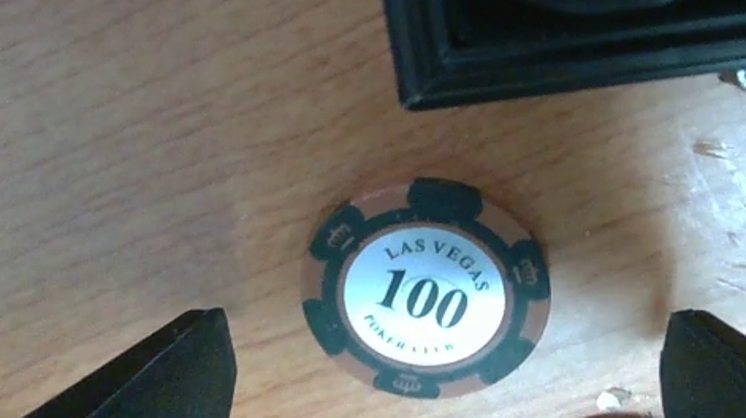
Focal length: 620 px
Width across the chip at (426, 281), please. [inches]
Somewhere near 1.5 inches.
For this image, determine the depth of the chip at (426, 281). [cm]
Roughly 9.9 centimetres.
